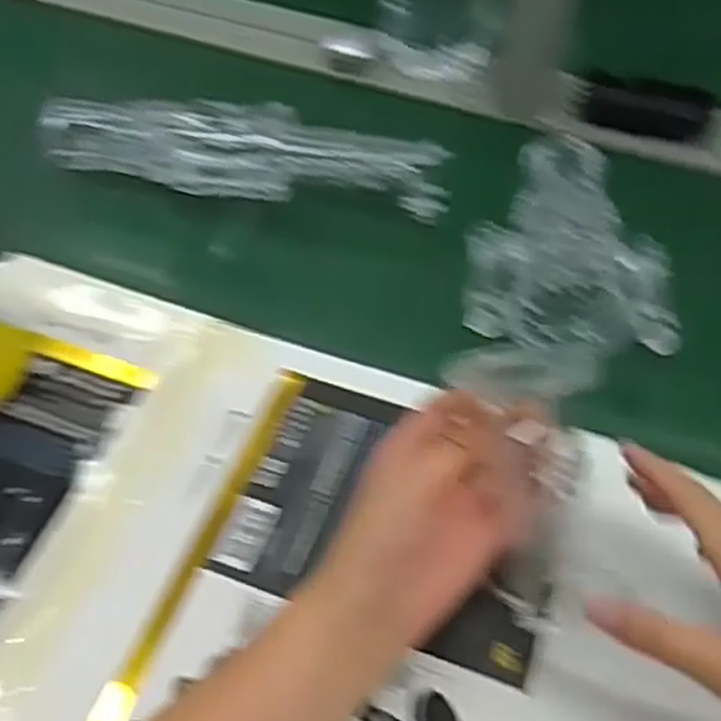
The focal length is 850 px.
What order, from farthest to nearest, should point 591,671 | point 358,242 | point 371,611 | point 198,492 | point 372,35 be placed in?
1. point 358,242
2. point 372,35
3. point 198,492
4. point 591,671
5. point 371,611

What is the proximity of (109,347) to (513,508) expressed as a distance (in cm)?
28.9

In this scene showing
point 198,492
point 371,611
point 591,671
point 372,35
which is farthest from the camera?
point 372,35

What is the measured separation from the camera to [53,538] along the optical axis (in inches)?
18.90

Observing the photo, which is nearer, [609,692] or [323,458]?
[609,692]

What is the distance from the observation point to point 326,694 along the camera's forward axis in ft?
1.258

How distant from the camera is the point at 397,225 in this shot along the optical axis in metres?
0.952

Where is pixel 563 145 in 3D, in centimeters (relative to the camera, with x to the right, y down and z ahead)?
(15.3, -16.3, 64.8)

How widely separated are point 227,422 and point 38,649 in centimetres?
16.3

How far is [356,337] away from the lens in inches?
39.63

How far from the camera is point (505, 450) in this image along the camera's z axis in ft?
1.421

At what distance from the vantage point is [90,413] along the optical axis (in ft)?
1.723

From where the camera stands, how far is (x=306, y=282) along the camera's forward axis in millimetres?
989

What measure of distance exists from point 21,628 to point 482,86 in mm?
576

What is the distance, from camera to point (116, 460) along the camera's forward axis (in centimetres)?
50.7

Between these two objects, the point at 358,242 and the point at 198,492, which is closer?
the point at 198,492

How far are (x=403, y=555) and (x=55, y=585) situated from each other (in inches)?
7.90

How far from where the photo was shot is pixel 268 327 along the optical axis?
1012mm

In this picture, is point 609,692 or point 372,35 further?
point 372,35

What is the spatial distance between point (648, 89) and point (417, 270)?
327 mm

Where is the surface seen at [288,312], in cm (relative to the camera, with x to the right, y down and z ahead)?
(-8.5, -5.7, 100.4)

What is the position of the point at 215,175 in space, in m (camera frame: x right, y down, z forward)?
(-0.108, -0.137, 0.630)

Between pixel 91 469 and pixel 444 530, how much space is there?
222 millimetres
